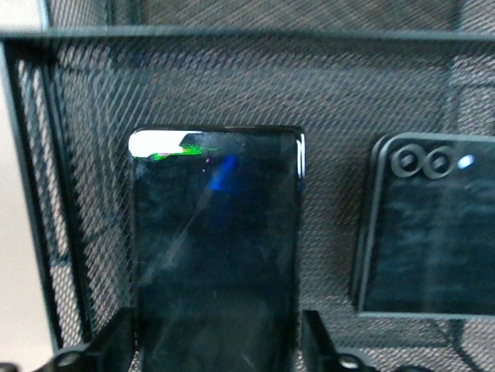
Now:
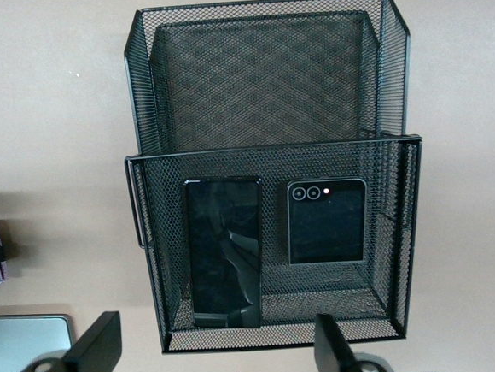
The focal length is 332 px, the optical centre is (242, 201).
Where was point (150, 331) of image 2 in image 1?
out of view
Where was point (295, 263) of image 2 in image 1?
[369, 312]
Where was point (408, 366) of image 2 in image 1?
out of view
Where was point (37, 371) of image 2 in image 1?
on the gripper
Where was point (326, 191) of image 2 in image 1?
[465, 162]
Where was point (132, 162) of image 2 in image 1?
[19, 52]
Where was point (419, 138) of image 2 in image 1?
out of view
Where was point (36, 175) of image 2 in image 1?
out of view
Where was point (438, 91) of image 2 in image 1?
out of view
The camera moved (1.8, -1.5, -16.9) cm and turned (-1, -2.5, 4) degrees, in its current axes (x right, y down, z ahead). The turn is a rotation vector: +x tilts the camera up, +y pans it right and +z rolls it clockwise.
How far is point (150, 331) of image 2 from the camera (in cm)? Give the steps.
In image 1: out of view, so can't triangulate
Depth by eye ≈ 49.8 cm
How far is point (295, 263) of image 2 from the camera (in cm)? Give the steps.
In image 1: (369, 312)
Lens distortion: small
Corrected for the turn = (369, 312) rotated by (1, 2.5, -4) degrees = (393, 298)
Disparity in x = 393 - 295 = 98 px
Pixels from centre = 393 - 242 = 151 px
Depth = (focal length × move right - pixels from centre × move ahead) / disparity = (332 × 1.8 - 151 × (-16.9)) / 98 = (597.6 - (-2551.9)) / 98 = 3149.5 / 98 = 32.1 cm
